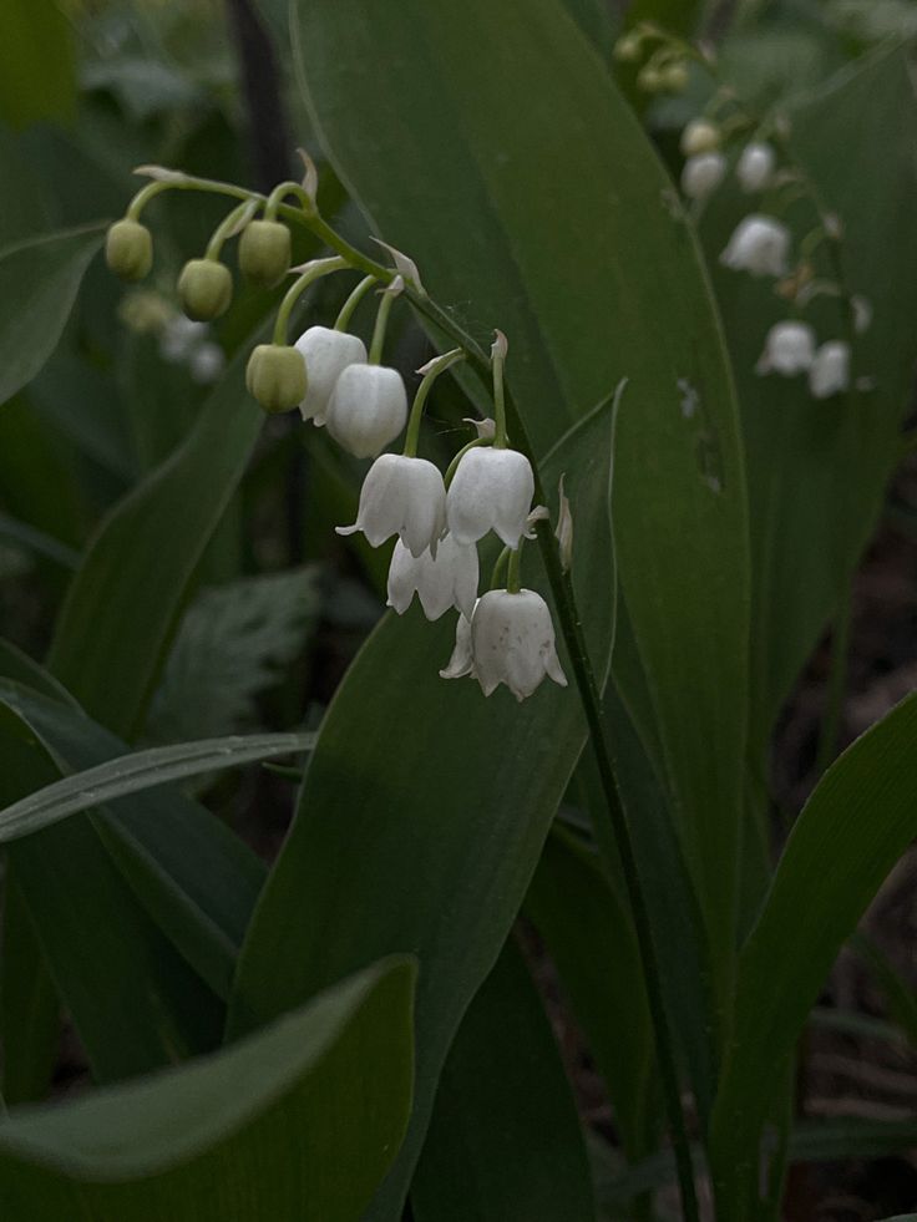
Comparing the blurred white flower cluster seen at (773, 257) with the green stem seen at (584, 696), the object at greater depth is the blurred white flower cluster.
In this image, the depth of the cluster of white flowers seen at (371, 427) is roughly 5 inches.
